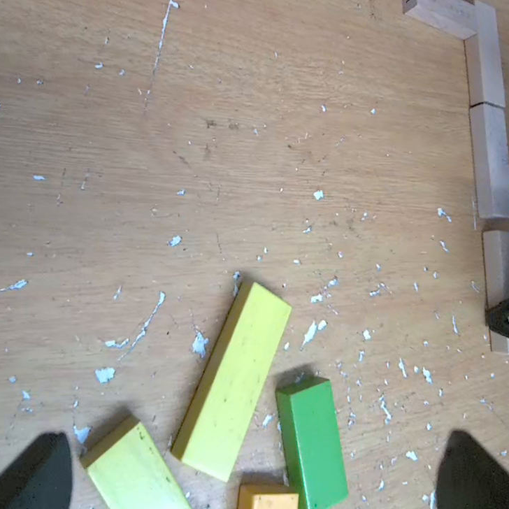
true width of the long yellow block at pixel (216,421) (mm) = 32
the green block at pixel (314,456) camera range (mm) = 258
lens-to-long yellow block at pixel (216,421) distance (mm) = 235
